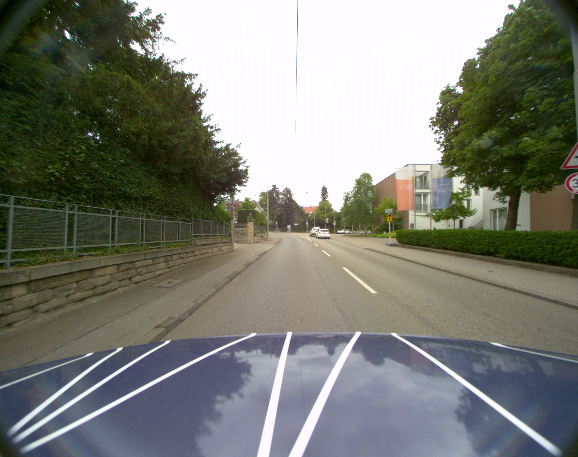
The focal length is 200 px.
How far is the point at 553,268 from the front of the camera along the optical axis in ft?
23.3

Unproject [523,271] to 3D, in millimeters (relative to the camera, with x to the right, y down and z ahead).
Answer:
(8358, 1469, 7265)

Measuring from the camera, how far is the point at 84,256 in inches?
164

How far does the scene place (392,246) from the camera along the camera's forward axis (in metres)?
16.8

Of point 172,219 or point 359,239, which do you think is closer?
point 172,219

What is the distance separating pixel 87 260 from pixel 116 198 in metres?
1.46

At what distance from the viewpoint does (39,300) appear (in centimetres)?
321

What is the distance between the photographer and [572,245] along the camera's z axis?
6387 millimetres

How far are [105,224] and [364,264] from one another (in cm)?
888

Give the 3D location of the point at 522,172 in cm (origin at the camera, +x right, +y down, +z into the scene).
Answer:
(999, -251, 873)

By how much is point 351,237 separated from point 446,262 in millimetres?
23855

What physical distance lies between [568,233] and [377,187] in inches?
1357

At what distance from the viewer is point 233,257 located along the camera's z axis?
10.8 meters

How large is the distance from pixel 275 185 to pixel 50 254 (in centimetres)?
7474

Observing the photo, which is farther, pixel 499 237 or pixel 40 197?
pixel 499 237

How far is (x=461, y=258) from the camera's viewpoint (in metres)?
10.2

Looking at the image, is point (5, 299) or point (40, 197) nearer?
point (5, 299)

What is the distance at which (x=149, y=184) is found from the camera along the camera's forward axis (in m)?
5.68

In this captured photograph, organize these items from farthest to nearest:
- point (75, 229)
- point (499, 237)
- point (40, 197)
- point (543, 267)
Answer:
point (499, 237) → point (543, 267) → point (75, 229) → point (40, 197)

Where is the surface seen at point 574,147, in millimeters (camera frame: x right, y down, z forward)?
(9329, -2717, 6654)

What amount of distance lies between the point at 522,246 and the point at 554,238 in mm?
1016

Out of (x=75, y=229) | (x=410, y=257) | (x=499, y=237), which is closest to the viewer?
(x=75, y=229)

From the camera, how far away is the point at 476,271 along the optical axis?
7486 millimetres
